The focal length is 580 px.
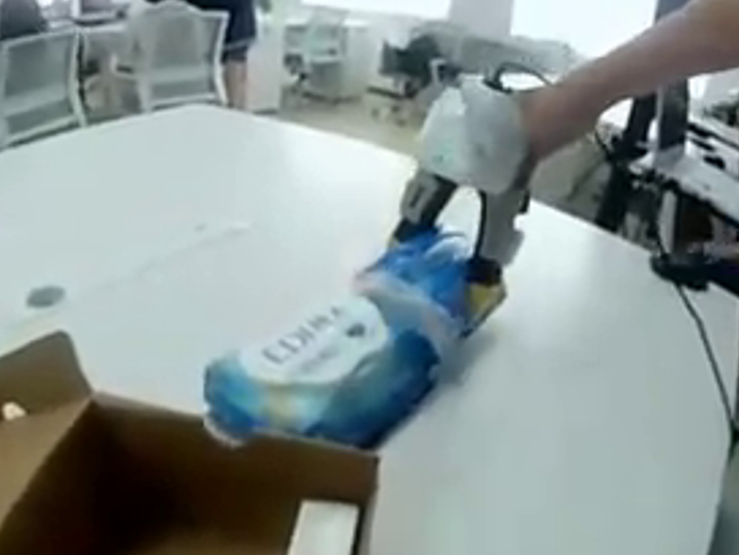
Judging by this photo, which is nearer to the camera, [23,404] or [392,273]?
[23,404]

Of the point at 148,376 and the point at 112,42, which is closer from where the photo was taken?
the point at 148,376

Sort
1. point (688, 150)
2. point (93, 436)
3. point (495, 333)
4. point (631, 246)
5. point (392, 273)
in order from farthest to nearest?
point (688, 150)
point (631, 246)
point (495, 333)
point (392, 273)
point (93, 436)

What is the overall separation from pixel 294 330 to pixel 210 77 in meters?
2.916

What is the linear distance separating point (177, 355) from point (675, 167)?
3.033ft

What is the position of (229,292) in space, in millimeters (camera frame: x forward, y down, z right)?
(541, 12, -133)

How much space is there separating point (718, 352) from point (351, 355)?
1.602 feet

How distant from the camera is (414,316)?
0.432m

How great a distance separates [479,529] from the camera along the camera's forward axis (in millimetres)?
335

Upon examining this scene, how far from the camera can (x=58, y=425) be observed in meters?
0.252

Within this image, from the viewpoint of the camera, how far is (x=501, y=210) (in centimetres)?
45.0

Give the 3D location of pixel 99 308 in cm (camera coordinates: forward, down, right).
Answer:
(49.2, 2.1, -24.8)

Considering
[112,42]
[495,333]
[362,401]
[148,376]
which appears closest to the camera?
[362,401]

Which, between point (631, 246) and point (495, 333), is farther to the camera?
point (631, 246)

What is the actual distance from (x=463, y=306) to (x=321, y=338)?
0.437ft

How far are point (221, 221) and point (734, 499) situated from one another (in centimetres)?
61.7

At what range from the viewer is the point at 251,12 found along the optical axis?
3160mm

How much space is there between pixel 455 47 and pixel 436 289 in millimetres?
4725

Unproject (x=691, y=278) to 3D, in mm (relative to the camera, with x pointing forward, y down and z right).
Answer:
(749, -21, 467)

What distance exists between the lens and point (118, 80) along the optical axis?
2.950 m

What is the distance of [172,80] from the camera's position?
2.825m

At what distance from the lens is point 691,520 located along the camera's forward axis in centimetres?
36.1

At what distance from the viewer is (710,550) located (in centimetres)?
34.9
